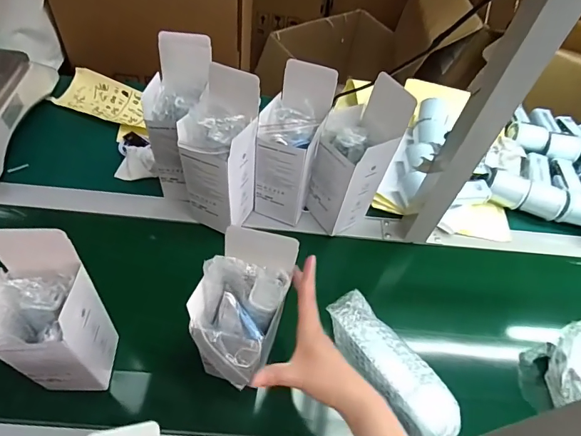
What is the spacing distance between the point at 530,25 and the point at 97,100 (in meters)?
0.723

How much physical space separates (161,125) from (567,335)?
62.0 cm

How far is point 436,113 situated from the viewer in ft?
2.521

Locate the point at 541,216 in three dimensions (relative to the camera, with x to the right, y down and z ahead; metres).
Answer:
(0.429, -0.002, 0.733)

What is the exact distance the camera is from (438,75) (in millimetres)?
1262

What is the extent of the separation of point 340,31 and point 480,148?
4.674 ft

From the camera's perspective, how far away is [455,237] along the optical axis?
698mm

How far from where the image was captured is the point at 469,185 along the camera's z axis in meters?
0.724

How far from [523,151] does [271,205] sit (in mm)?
508

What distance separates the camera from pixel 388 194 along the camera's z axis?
73.1 cm

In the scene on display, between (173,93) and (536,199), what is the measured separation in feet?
2.021

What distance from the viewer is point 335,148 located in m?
0.576

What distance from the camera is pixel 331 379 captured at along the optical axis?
372mm

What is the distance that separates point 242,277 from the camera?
40.7 centimetres

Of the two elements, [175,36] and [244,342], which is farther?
[175,36]

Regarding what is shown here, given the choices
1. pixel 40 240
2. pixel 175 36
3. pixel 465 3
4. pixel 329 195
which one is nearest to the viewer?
pixel 40 240

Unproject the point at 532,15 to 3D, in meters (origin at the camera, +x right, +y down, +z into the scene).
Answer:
(0.224, -0.187, 0.397)

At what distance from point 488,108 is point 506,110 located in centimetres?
1.9

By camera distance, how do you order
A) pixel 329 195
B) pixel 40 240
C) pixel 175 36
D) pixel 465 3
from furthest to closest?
1. pixel 465 3
2. pixel 329 195
3. pixel 175 36
4. pixel 40 240

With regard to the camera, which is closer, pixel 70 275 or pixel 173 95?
pixel 70 275

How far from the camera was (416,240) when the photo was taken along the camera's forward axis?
2.226 feet

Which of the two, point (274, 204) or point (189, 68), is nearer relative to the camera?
point (189, 68)

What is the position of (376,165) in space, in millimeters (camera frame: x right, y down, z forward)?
(116, -71, 573)
